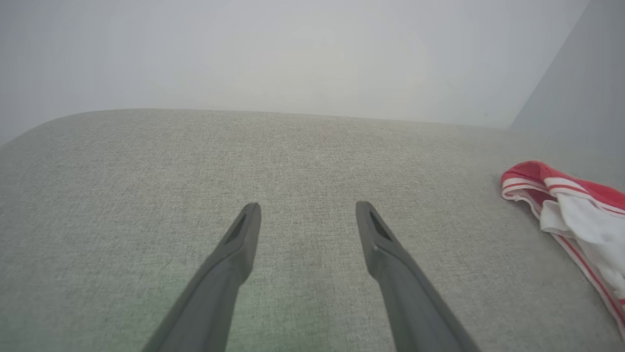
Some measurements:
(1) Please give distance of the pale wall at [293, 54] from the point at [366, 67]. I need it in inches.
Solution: Just about 6.4in.
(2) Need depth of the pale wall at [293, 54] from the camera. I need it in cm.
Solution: It's about 48.5cm away.
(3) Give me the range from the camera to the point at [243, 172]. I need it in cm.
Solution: 22.6cm.
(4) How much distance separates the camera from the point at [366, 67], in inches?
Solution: It's 20.5in away.
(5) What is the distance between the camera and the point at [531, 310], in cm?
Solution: Maybe 14.7cm.
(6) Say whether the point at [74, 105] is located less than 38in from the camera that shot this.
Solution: Yes
